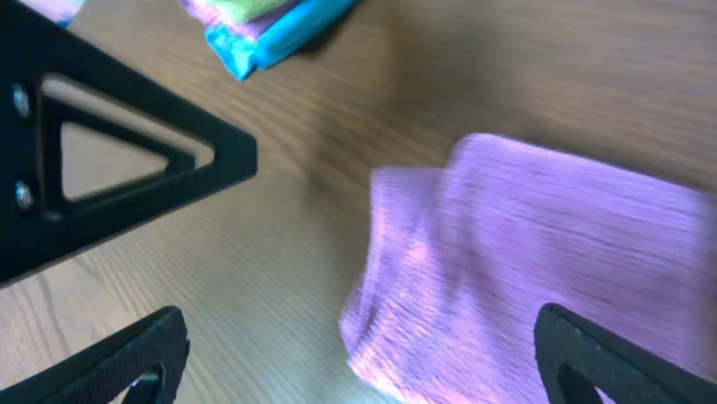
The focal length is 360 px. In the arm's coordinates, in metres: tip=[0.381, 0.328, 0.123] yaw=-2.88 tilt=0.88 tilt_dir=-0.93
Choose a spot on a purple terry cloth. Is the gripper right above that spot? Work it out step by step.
Purple terry cloth: at (517, 230)
Spot straight below the gripper: (429, 337)
Offset right in the picture: about 0.043 m
Offset up in the picture: about 0.045 m
Picture right, in the arm's axes = (cos(yaw), sin(yaw)) = (cos(-2.88), sin(-2.88)) = (-0.966, -0.259)
Picture up, in the arm's axes = (-sin(yaw), cos(yaw)) = (0.259, -0.966)
Move = offset right * picture right + offset up * picture up = 0.043 * (-0.966, -0.259) + 0.045 * (0.259, -0.966) = (-0.030, -0.055) m
New position = tip + move = (0.381, 0.328) + (-0.030, -0.055) = (0.351, 0.273) m
Distance to move = sqrt((-0.030)^2 + (-0.055)^2) = 0.063 m
Lined up (within 0.02 m)? 0.063 >= 0.02, so no
